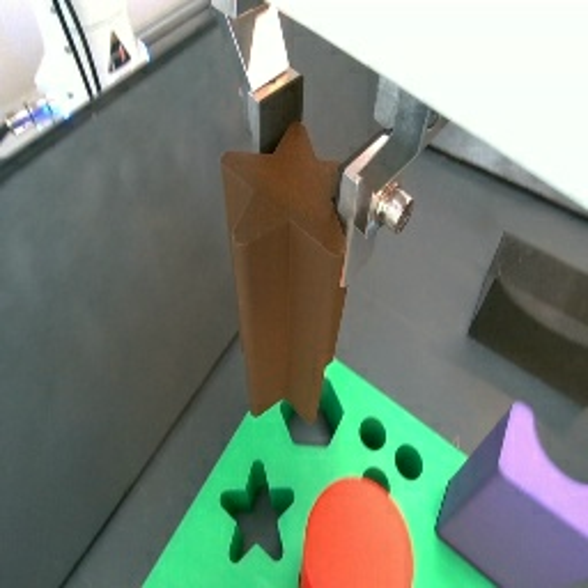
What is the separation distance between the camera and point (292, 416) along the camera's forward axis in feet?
1.150

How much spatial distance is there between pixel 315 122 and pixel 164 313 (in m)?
0.278

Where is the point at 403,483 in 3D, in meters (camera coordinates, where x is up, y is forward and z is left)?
(-0.107, 0.273, -0.089)

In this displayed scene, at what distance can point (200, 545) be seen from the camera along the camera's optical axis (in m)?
0.255

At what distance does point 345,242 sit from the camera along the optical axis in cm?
11.8

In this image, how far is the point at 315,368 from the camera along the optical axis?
15.7 cm

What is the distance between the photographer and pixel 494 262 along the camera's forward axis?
0.426 metres

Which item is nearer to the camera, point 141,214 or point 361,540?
point 361,540

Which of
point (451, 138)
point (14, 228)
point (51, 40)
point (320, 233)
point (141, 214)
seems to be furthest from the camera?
point (451, 138)

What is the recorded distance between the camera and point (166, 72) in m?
0.356

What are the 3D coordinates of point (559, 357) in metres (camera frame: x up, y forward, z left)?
(-0.044, 0.341, -0.261)

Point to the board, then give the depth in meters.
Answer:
[246,476], 0.278 meters

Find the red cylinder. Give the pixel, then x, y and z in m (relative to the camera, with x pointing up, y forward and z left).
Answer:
[357, 538], at (-0.084, 0.165, -0.032)

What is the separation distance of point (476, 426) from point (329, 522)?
0.795ft

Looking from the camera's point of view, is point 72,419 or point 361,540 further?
point 72,419

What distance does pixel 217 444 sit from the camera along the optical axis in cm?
34.1

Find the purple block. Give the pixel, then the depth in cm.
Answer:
[527,499], 17.8 cm

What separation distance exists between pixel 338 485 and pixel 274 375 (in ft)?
0.170

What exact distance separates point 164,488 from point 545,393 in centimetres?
37.9

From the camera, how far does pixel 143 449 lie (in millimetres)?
325
